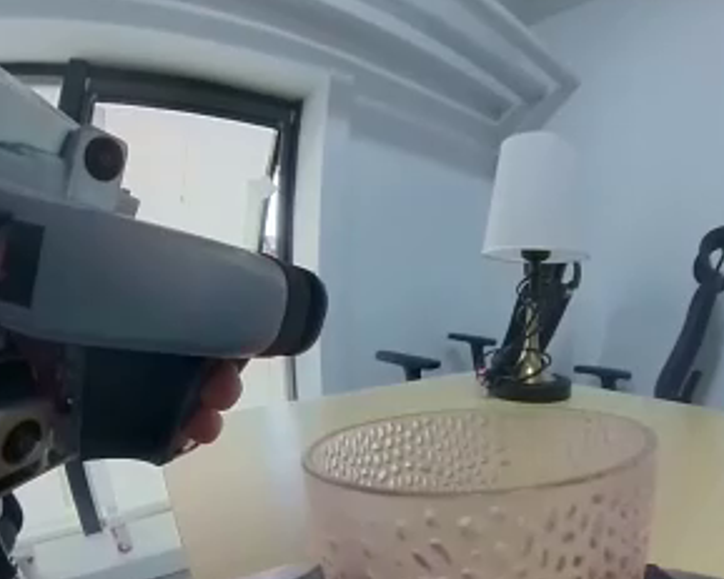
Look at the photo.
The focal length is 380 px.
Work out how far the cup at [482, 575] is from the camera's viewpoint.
0.04 m
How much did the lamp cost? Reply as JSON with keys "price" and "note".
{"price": null, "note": "can't tell the price from a photo"}
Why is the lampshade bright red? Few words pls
It's not red, it's white.
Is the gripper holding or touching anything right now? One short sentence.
The tips at the bottom edge are at either side of the textured pinkish glass, but I can't tell if they're touching it.
